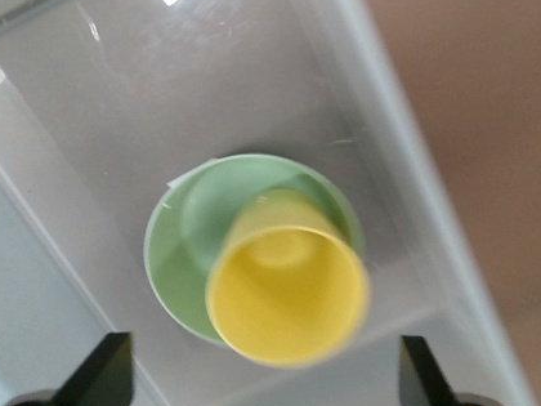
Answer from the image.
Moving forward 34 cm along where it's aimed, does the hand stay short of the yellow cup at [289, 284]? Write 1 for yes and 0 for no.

0

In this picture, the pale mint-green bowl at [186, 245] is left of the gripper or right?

Left.

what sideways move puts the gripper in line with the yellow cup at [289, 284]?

Right 0.4 cm.

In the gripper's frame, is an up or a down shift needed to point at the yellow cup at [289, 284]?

Down.

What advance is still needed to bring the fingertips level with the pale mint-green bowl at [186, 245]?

Approximately 16.2 cm.

